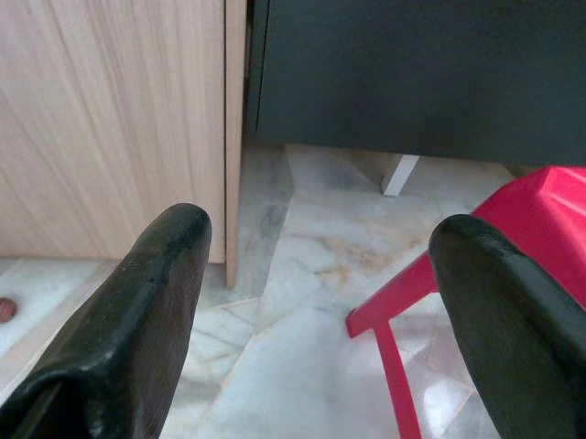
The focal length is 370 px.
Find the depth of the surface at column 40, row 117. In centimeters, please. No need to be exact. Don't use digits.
thirty-eight centimetres
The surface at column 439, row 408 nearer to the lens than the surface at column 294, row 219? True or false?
true
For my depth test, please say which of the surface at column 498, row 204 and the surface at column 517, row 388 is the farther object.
the surface at column 498, row 204
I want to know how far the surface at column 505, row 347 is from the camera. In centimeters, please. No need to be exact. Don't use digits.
seven centimetres
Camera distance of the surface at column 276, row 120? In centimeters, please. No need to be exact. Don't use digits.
sixty centimetres
